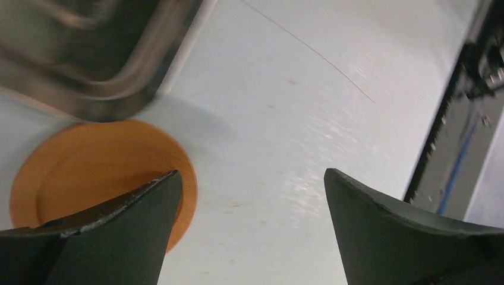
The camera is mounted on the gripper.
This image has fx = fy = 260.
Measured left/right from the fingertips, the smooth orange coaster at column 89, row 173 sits 8.5 cm left.
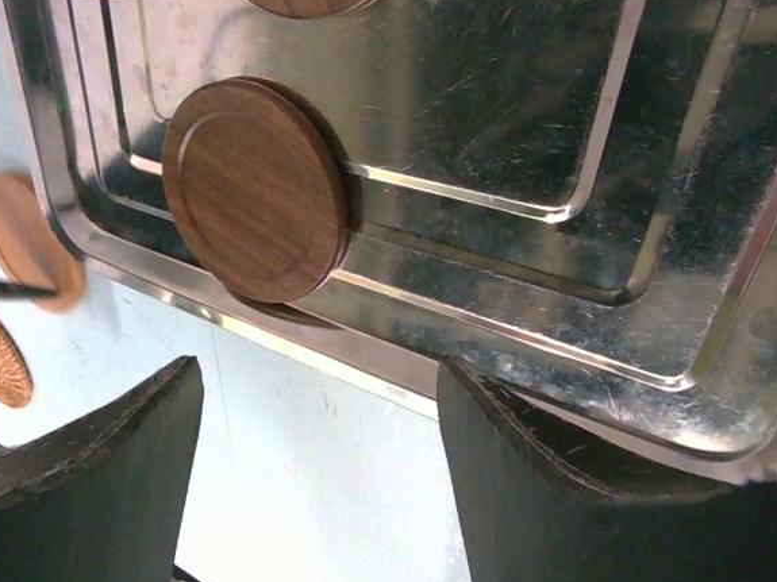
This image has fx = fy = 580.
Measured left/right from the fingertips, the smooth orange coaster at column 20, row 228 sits 17.9 cm left.
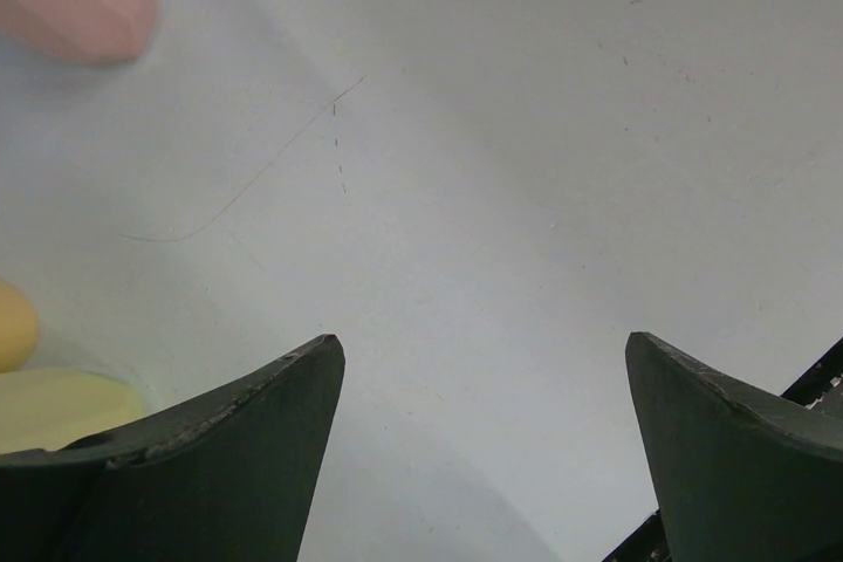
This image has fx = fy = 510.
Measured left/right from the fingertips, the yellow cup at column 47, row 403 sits 18.7 cm left.
